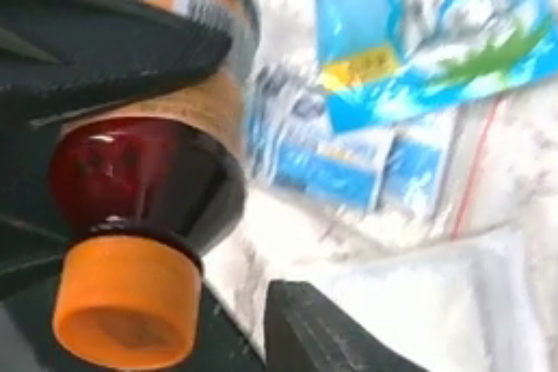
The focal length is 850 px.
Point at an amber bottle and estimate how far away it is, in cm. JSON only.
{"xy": [145, 176], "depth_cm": 17.2}
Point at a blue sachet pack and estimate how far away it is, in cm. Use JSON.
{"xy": [433, 14], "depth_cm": 32.3}
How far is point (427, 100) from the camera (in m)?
0.333
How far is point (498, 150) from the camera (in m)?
0.325
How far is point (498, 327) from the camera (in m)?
0.316
